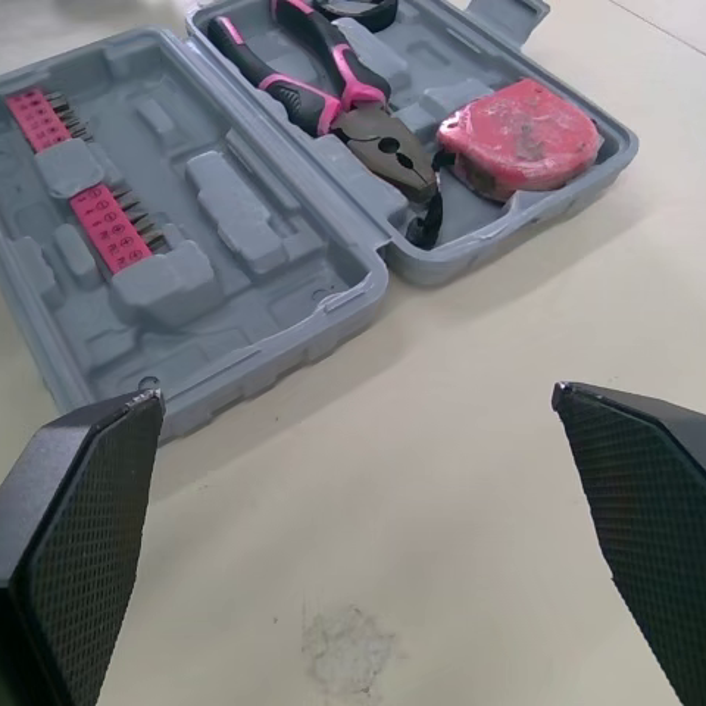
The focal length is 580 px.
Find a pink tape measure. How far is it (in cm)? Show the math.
Location: (522, 131)
Endpoints: (459, 178), (577, 107)
Size in the image = √((577 − 459)² + (178 − 107)²) = 138 px
True size ≈ 5.9 cm
Depth = focal length × true size ÷ size in the image = 580 × 5.9 ÷ 138 = 24.8 cm
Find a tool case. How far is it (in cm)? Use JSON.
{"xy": [274, 281], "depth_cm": 21.7}
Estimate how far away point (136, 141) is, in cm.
25.9
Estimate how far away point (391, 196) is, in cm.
22.9
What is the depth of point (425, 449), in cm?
18.8
